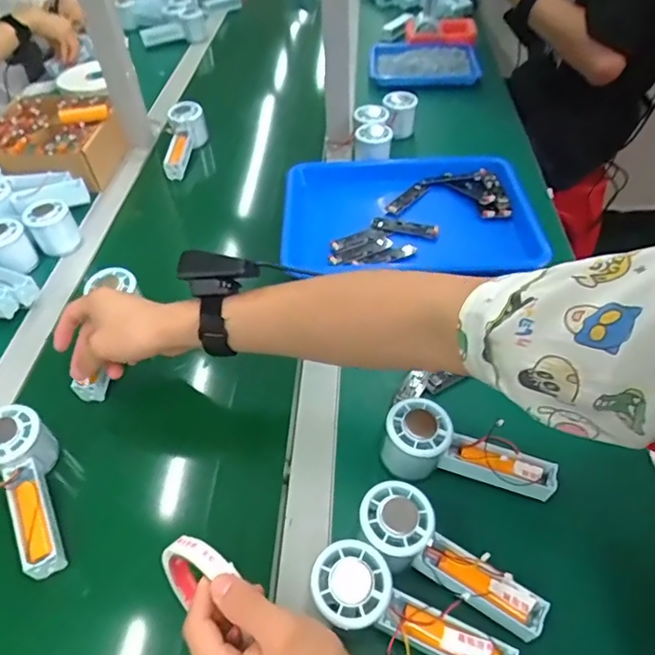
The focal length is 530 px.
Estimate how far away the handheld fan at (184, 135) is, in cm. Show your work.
Edges: (188, 100), (180, 181)
Actual size ~ 13.6 cm
Size in pixels = sqrt((188 - 180)**2 + (181 - 100)**2) = 81 px
Distance = focal length * actual size / size in pixels = 530 * 13.6 / 81 = 89.0 cm
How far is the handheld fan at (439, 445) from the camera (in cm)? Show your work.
Edges: (383, 440), (558, 467)
Actual size ~ 16.0 cm
Size in pixels = sqrt((558 - 383)**2 + (467 - 440)**2) = 177 px
Distance = focal length * actual size / size in pixels = 530 * 16.0 / 177 = 47.9 cm
